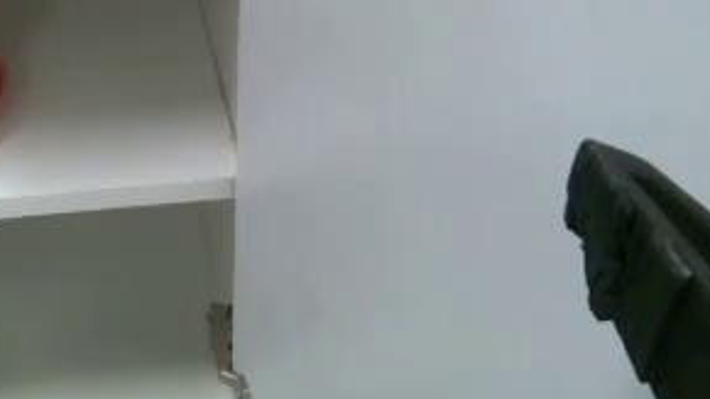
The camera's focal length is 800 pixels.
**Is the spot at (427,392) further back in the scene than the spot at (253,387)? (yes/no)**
No.

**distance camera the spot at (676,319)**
Somewhere near 0.104 metres.

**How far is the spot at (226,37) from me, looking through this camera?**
Somewhere near 0.498 metres.

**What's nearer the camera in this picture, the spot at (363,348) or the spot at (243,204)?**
That's the spot at (363,348).

